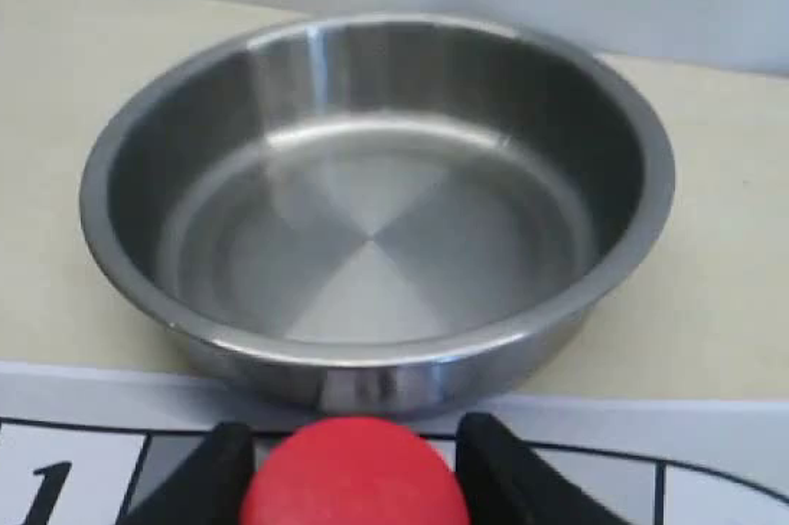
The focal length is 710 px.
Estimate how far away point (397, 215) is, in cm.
26.7
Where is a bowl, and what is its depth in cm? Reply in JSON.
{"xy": [371, 204], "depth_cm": 27.2}
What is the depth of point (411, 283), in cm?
24.3
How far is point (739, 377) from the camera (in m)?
0.206
